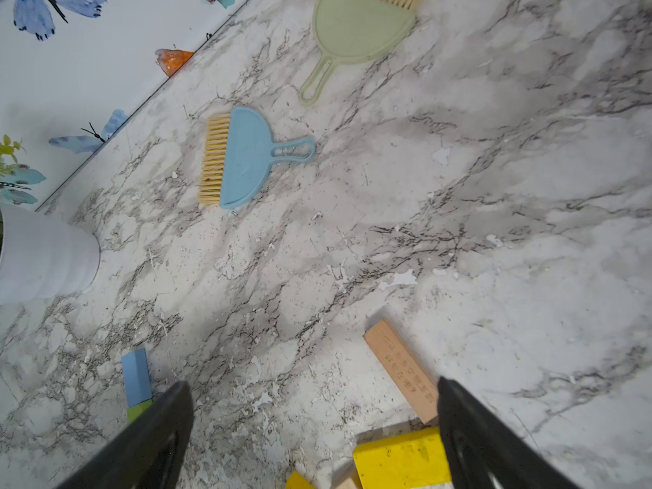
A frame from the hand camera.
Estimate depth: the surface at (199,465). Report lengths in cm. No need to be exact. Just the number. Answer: 30
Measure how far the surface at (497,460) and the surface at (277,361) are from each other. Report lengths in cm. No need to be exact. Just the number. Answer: 24
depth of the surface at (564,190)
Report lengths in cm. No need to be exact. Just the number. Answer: 22
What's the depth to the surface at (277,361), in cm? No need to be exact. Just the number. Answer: 28
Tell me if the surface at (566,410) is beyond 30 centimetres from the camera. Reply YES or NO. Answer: NO.
